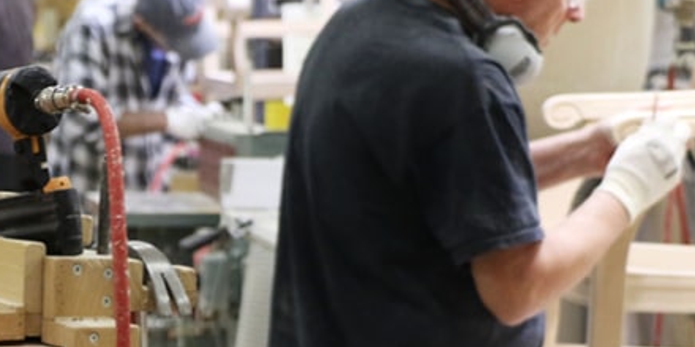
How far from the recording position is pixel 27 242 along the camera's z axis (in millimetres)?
3818

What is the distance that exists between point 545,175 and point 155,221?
103 inches

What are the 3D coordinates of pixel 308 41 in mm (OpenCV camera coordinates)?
(-95, -323, 8508)

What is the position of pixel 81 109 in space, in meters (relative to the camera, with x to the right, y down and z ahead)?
(-0.30, -0.07, 3.91)

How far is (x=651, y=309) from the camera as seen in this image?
21.4 ft

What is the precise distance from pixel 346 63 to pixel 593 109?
155 cm

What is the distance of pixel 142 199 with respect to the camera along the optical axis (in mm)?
8677

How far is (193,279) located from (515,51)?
109 centimetres

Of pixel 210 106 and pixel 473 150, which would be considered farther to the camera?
pixel 210 106

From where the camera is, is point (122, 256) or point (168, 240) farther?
point (168, 240)

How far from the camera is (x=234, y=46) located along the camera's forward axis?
9.10 meters

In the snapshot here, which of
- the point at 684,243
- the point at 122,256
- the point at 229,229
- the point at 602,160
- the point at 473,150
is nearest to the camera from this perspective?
the point at 122,256

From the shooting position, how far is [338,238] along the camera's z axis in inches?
194

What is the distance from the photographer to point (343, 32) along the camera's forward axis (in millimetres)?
4992

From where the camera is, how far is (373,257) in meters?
4.87

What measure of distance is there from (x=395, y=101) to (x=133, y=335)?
1037mm

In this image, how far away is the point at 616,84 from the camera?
7.25 m

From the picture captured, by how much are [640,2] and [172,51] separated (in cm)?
283

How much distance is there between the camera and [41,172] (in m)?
4.08

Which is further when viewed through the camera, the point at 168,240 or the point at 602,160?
the point at 168,240

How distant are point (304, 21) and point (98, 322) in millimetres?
5330

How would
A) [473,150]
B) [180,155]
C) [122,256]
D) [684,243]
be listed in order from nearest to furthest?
1. [122,256]
2. [473,150]
3. [684,243]
4. [180,155]

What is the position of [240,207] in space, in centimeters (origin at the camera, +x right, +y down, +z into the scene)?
(-23, 7, 745)
